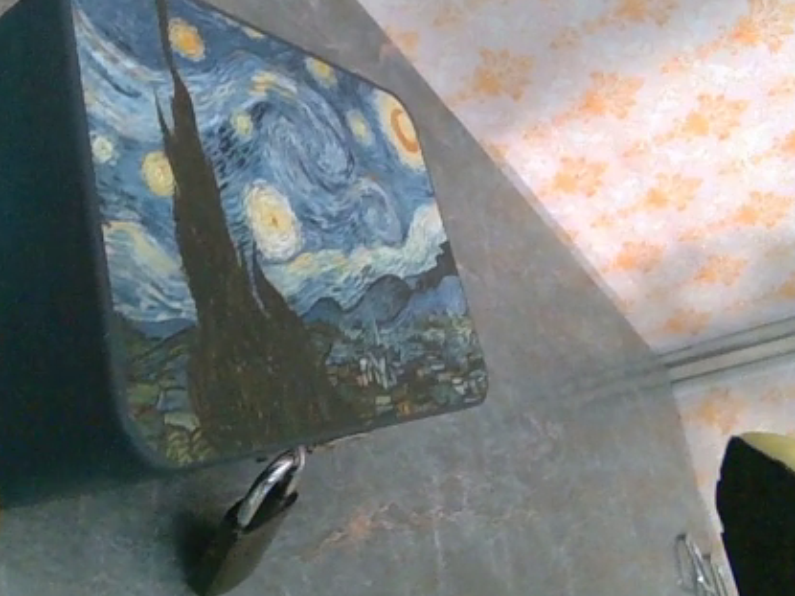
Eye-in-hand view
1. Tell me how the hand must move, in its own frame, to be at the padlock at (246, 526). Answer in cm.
It's 3.2 centimeters left, 11.1 centimeters down and 8.7 centimeters forward in the gripper's frame.
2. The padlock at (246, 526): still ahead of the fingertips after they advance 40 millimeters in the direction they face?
Yes.
